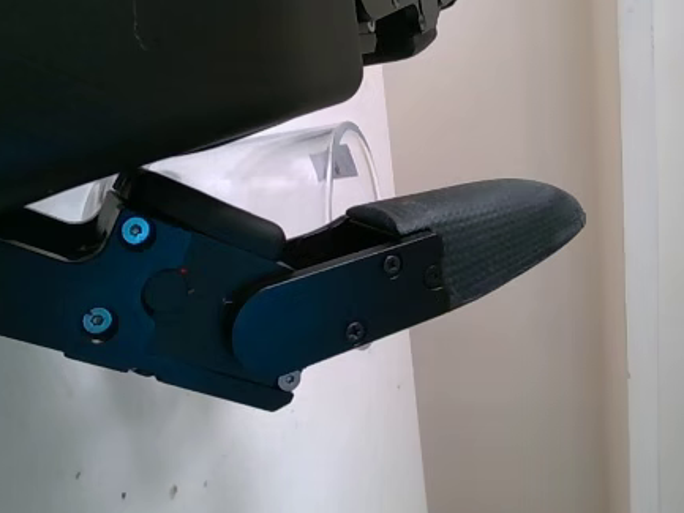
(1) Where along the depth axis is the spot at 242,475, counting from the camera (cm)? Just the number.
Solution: 27.0
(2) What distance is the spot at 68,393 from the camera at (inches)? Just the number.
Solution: 6.7
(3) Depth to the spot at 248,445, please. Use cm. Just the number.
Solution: 27.8
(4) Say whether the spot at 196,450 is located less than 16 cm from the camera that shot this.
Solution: No.
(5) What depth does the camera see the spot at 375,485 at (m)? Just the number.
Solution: 0.490
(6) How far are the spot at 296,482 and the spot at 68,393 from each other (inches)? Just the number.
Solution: 7.3
